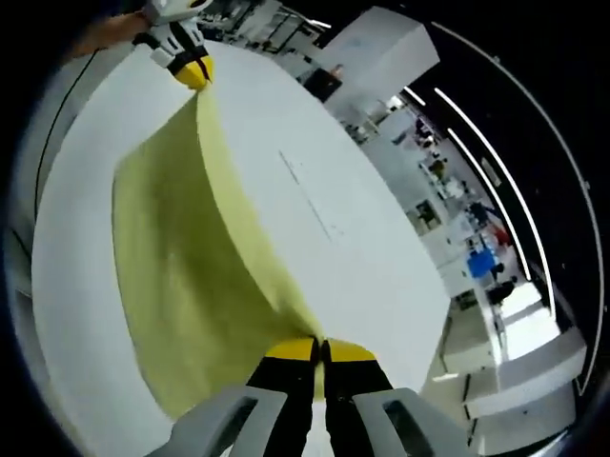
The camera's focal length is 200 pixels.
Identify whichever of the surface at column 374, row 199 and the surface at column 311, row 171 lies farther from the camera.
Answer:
surface at column 374, row 199
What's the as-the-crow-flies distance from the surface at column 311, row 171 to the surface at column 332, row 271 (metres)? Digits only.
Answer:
0.288
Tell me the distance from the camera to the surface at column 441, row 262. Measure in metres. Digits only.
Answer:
1.886
